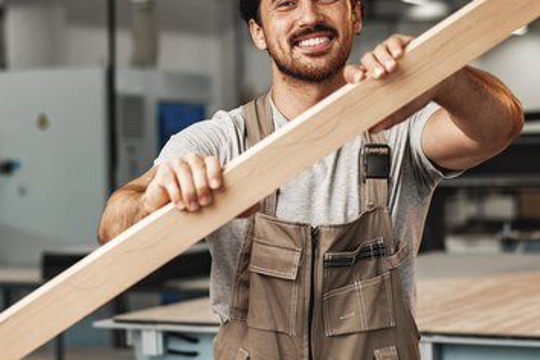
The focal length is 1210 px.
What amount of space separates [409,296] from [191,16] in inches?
582

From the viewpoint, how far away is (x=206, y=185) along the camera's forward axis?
1.44 meters

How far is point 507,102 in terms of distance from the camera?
5.78 ft

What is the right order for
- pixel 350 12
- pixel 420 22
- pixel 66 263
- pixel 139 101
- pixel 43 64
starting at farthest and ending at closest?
pixel 420 22 → pixel 43 64 → pixel 139 101 → pixel 66 263 → pixel 350 12

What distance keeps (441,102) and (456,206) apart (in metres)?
12.6

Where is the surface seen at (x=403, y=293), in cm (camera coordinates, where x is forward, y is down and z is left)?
(183, 17, -20)

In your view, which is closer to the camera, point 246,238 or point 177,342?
point 246,238

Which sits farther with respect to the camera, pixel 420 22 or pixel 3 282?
pixel 420 22

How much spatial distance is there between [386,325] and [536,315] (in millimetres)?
1440

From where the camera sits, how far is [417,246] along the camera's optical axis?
1.90m

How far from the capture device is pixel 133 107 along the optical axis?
7.67 m

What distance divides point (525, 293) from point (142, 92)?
4.52m

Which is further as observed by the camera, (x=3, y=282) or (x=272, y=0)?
(x=3, y=282)

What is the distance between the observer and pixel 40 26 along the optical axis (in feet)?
45.0

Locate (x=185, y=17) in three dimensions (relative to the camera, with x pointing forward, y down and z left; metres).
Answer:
(16.25, -2.19, 1.14)

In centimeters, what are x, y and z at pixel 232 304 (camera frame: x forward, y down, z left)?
(184, 19, 6)

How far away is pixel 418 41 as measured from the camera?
4.84 feet

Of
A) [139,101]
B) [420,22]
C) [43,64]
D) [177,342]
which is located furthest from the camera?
[420,22]

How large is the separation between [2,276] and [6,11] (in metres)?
8.08

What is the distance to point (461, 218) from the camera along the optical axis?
1413cm

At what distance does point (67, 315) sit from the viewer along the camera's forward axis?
1429 mm

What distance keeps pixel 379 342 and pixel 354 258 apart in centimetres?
13

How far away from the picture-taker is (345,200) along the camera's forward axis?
5.91 ft
